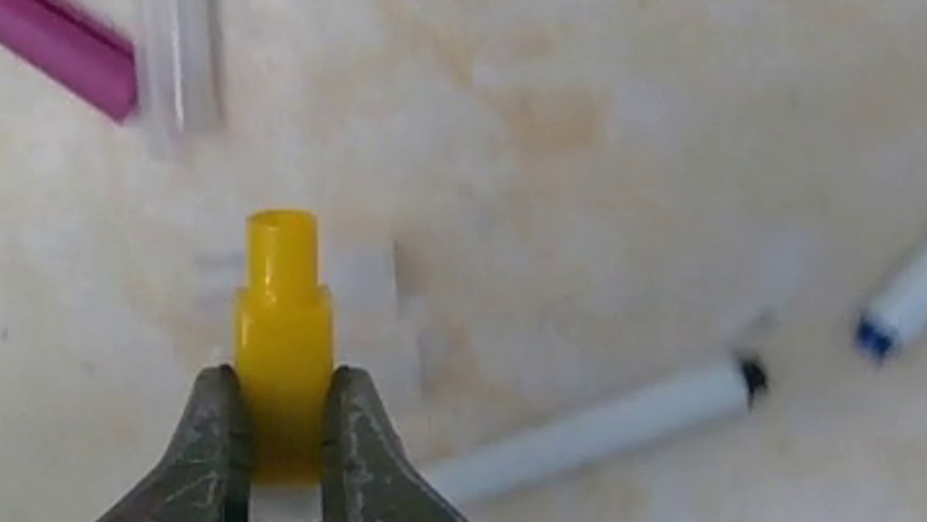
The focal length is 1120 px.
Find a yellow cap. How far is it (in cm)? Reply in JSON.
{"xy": [285, 288], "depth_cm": 13.9}
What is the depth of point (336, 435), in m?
0.117
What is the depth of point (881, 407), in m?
0.221
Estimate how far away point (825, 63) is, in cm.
21.6
